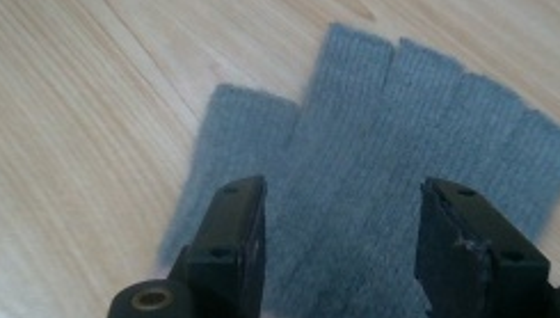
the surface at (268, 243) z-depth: 0.134m
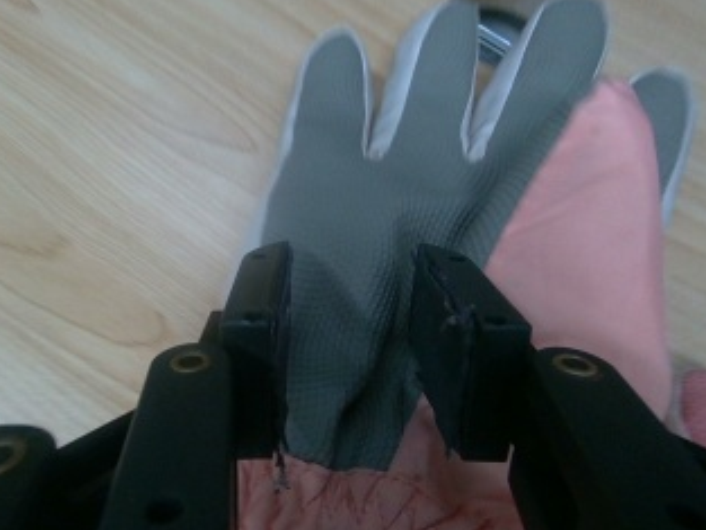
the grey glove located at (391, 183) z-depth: 0.112m
